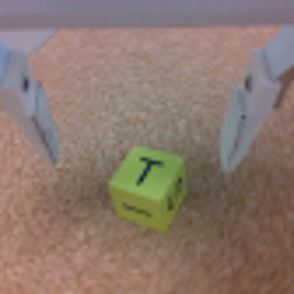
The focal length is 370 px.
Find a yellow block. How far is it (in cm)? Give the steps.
Location: (148, 187)
Edges: (136, 219), (159, 152)
Size in pixels = √((159 − 136)² + (219 − 152)²) = 71 px
Physical size ≈ 4.2 cm
Depth = focal length × physical size ÷ size in pixels = 370 × 4.2 ÷ 71 = 21.9 cm
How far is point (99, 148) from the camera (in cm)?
28.6
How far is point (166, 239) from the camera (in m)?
0.22
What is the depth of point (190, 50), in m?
0.37
